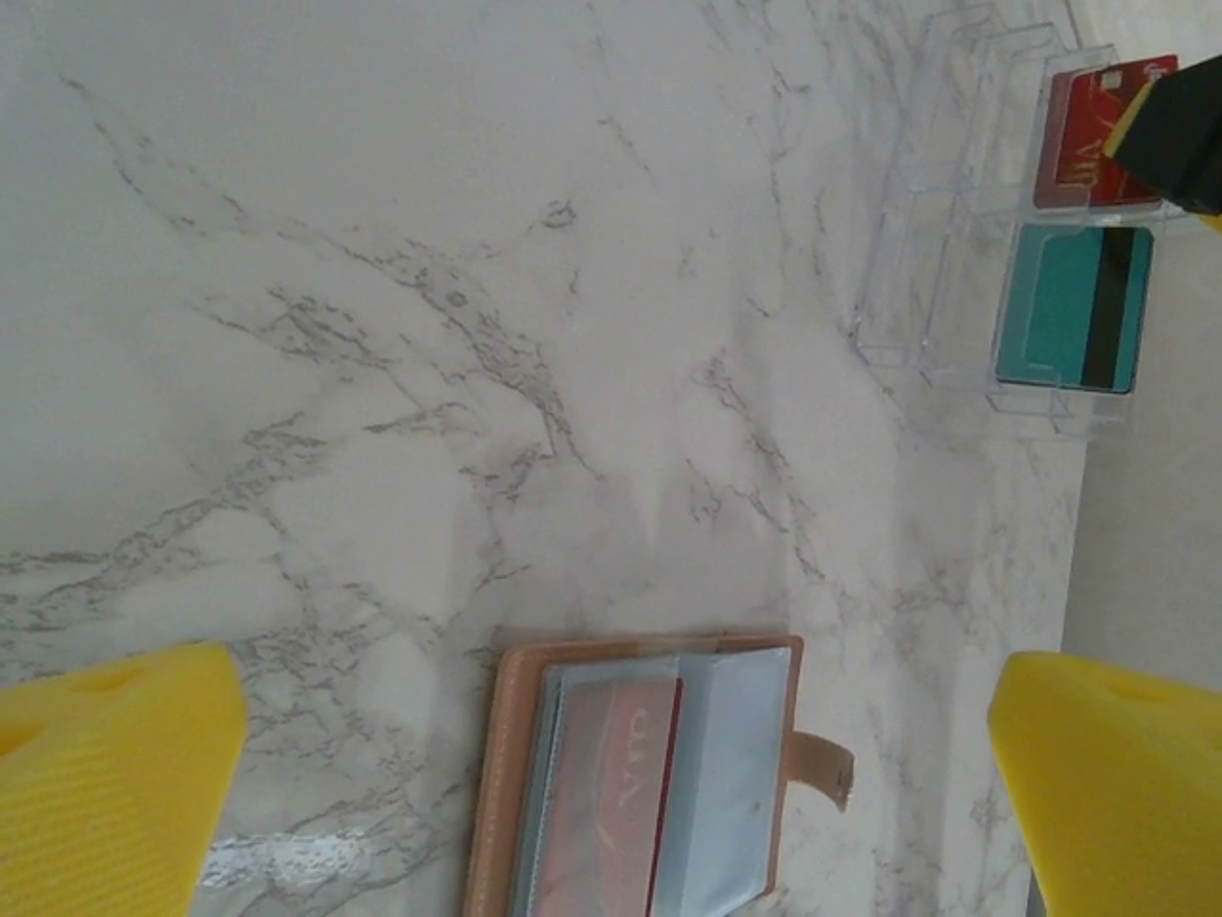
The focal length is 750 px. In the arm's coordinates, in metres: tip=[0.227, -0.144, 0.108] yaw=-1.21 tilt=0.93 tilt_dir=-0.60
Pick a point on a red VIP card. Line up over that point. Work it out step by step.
Red VIP card: at (1075, 176)
Where the gripper would land: (282, 576)
Offset right in the picture ≈ 0.344 m
Offset up in the picture ≈ 0.155 m
Picture right, in the arm's axes = (cos(yaw), sin(yaw)) = (cos(-1.21), sin(-1.21)) = (0.353, -0.936)
Picture up, in the arm's axes = (-sin(yaw), cos(yaw)) = (0.936, 0.353)
Move = offset right × picture right + offset up × picture up = 0.344 × (0.353, -0.936) + 0.155 × (0.936, 0.353) = (0.267, -0.267) m
Target = tip + move = (0.227, -0.144) + (0.267, -0.267) = (0.494, -0.411) m
Distance to move = √(0.267² + (-0.267)²) = 0.378 m
Lined up before the move (within 0.02 m)? 0.378 ≥ 0.02, so no
